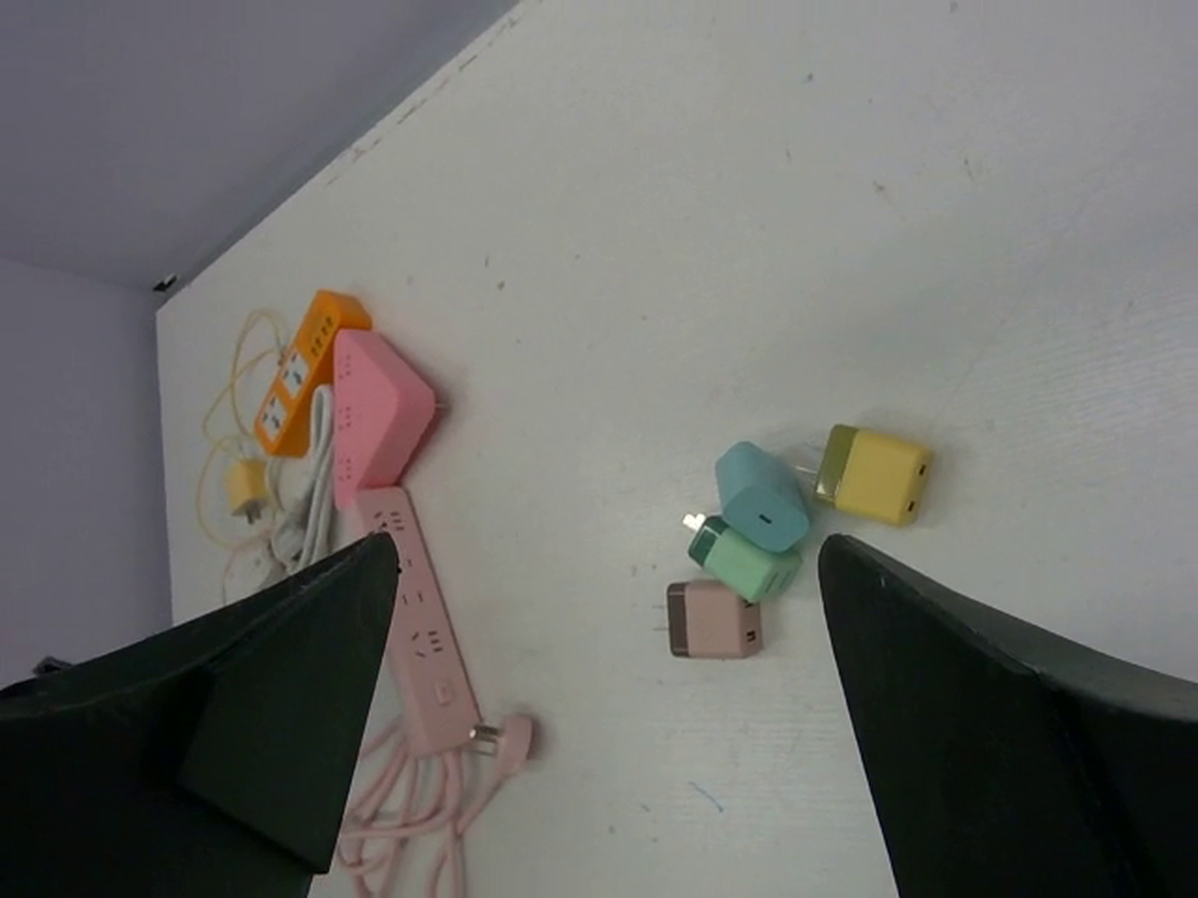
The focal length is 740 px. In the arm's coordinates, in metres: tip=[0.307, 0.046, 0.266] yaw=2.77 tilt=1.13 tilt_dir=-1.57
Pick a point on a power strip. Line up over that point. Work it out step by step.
Power strip: pixel (442, 715)
Going straight down, the gripper lands at: (938, 552)
Offset right in the image ≈ -0.322 m
Offset up in the image ≈ -0.113 m
Image right, in the arm's axes = (cos(yaw), sin(yaw)) = (cos(2.77), sin(2.77)) = (-0.932, 0.363)
Image up, in the arm's axes = (-sin(yaw), cos(yaw)) = (-0.363, -0.932)
Move = offset right × image right + offset up × image up = -0.322 × (-0.932, 0.363) + (-0.113) × (-0.363, -0.932) = (0.341, -0.012) m
Target = tip + move = (0.307, 0.046) + (0.341, -0.012) = (0.648, 0.034) m
Distance to move = √(0.341² + (-0.012)²) = 0.341 m
Lined up already (within 0.02 m)? 0.341 ≥ 0.02, so no
